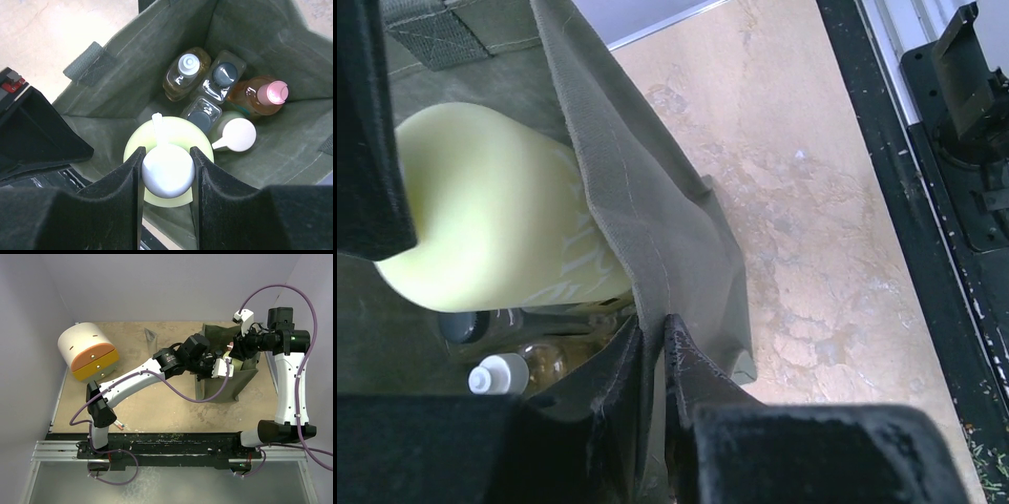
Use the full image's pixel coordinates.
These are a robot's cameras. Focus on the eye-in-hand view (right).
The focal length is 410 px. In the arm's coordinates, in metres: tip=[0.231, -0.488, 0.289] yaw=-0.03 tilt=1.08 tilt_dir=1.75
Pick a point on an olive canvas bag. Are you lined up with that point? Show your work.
Olive canvas bag: pixel (652, 199)
Where the gripper would land if lowered straight down: (655, 324)
Error right in the image ≈ -0.012 m
Error up in the image ≈ 0.056 m
Image right, in the arm's axes = (cos(yaw), sin(yaw)) = (cos(-0.03), sin(-0.03)) = (1.000, -0.030)
Image up, in the arm's axes = (-sin(yaw), cos(yaw)) = (0.030, 1.000)
Move = error right × image right + error up × image up = -0.012 × (1.000, -0.030) + 0.056 × (0.030, 1.000) = (-0.010, 0.056) m
Target = tip + move = (0.231, -0.488) + (-0.010, 0.056) = (0.221, -0.432) m
Distance to move = √((-0.010)² + 0.056²) = 0.057 m
Lined up (within 0.02 m)? 0.057 ≥ 0.02, so no
